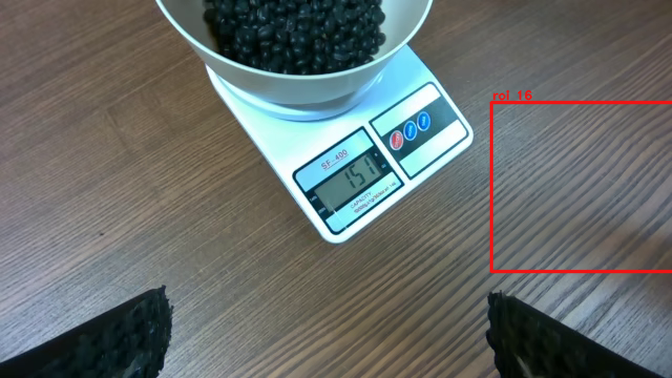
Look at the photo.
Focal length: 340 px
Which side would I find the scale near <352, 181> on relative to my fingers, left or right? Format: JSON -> {"value": "right"}
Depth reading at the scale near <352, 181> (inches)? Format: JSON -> {"value_in": 9.9}
